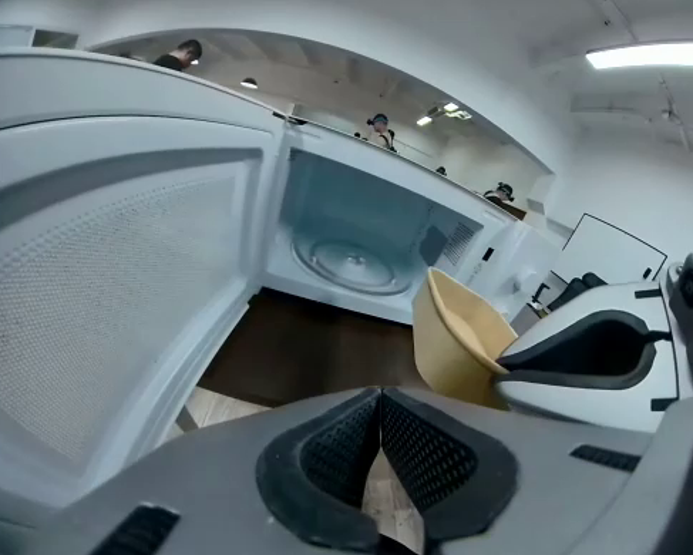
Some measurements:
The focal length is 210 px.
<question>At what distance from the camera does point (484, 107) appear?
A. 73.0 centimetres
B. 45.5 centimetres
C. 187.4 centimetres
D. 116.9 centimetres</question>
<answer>C</answer>
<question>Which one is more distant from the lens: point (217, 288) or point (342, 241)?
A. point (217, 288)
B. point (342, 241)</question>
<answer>B</answer>
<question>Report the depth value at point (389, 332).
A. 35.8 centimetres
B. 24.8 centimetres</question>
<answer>A</answer>
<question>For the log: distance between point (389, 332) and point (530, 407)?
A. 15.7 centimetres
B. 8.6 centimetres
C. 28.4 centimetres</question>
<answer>C</answer>
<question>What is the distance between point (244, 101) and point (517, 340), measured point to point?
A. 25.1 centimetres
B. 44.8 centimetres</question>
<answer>A</answer>
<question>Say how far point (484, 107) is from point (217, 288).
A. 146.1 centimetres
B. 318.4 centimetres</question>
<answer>B</answer>
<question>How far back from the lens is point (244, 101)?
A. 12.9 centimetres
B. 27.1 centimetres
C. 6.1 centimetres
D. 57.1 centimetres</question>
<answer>A</answer>
